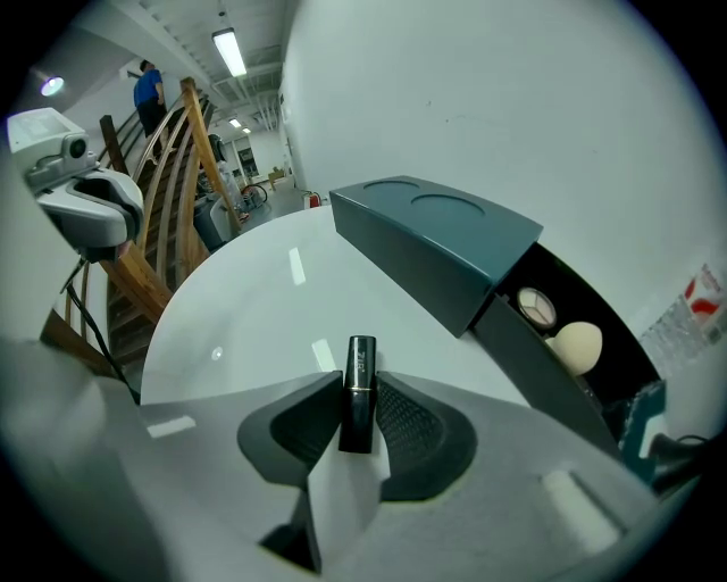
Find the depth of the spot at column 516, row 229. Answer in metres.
about 0.126 m
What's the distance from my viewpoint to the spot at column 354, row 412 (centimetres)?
about 10.1 cm
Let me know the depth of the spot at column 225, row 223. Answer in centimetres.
about 180.3 cm
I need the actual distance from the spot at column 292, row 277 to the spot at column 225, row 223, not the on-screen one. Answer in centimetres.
about 246.8 cm
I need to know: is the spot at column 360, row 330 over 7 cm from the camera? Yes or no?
yes
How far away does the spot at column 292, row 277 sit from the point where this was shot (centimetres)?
about 20.9 cm
